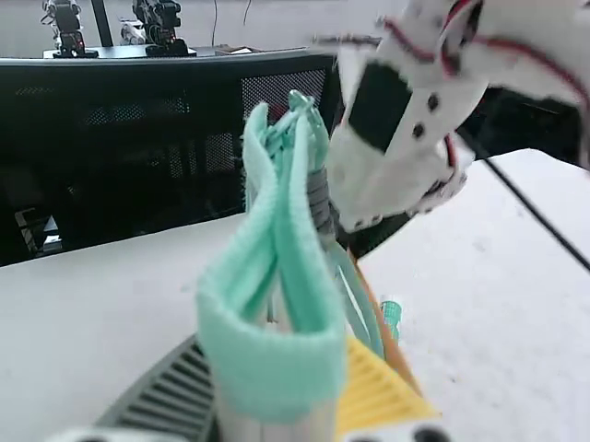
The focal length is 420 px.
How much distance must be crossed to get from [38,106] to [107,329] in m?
0.304

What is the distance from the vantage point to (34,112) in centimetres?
50.0

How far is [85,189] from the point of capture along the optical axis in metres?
0.614

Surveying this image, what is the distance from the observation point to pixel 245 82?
60.4 cm

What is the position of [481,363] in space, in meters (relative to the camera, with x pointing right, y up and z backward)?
(0.147, -0.112, -0.332)

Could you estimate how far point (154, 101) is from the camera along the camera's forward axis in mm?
563

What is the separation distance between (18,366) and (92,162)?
0.332 metres

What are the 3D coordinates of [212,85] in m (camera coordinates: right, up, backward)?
(-0.118, 0.193, -0.585)

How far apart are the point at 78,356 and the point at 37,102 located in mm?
323

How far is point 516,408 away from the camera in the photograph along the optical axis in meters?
0.298

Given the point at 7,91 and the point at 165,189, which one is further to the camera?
the point at 165,189

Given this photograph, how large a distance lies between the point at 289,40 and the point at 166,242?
1.674 m

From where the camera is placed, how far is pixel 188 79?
1.838ft

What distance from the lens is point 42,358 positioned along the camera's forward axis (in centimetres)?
33.4

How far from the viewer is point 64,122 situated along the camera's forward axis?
20.78 inches

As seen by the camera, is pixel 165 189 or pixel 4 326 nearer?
pixel 4 326

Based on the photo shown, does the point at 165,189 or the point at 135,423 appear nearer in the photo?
the point at 135,423

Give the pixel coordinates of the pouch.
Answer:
(272, 312)
